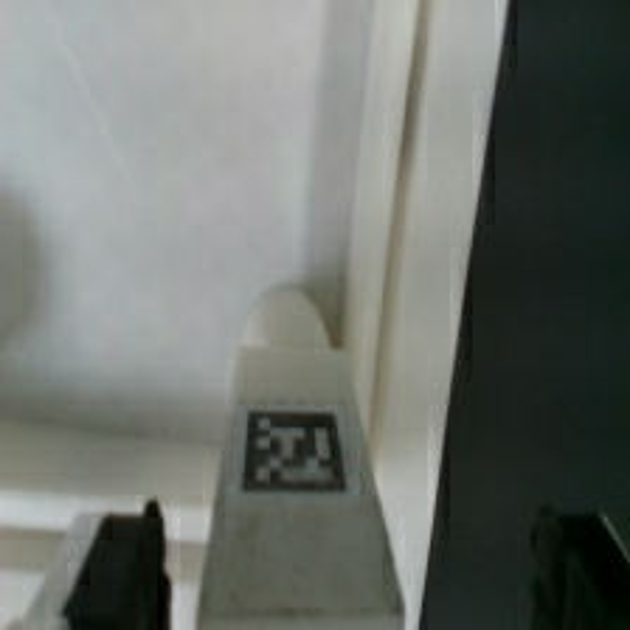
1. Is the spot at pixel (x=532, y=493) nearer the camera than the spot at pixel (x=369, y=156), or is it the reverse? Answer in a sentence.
The spot at pixel (x=532, y=493) and the spot at pixel (x=369, y=156) differ in depth, and the closer of them is the spot at pixel (x=369, y=156).
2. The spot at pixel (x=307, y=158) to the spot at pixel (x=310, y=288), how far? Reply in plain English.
Straight-line distance, the spot at pixel (x=307, y=158) to the spot at pixel (x=310, y=288): 2.6 centimetres.
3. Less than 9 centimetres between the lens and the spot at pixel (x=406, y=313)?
No.
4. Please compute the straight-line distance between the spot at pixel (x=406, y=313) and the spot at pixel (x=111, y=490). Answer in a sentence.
The distance from the spot at pixel (x=406, y=313) to the spot at pixel (x=111, y=490) is 9.6 centimetres.
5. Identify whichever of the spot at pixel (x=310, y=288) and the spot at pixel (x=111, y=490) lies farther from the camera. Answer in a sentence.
Comparing the spot at pixel (x=310, y=288) with the spot at pixel (x=111, y=490), the object at greater depth is the spot at pixel (x=310, y=288).
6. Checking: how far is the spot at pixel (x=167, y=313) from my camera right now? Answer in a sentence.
The scene depth at the spot at pixel (x=167, y=313) is 15.5 centimetres.
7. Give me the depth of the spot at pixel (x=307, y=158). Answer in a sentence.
In camera coordinates, the spot at pixel (x=307, y=158) has a depth of 15.2 centimetres.
